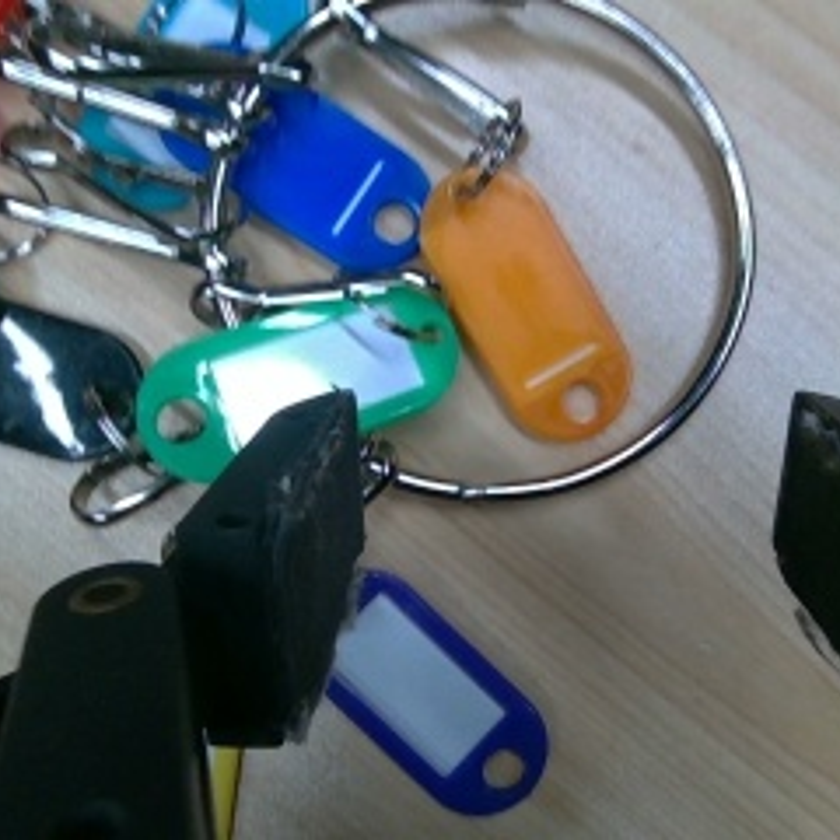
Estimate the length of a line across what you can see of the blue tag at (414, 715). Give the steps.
Actual size ≈ 2.1 cm
Endpoints: (381, 751), (476, 652)
Size in the image = √((476 - 381)² + (751 - 652)²) = 137 px
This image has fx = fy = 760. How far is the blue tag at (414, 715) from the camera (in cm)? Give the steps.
Depth = focal length × actual size / size in the image = 760 × 2.1 / 137 = 11.6 cm
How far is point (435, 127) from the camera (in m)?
0.127
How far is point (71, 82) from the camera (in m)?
0.111
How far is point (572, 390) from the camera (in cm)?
12.7
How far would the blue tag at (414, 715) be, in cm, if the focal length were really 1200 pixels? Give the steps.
Depth = focal length × actual size / size in the image = 1200 × 2.1 / 137 = 18.4 cm
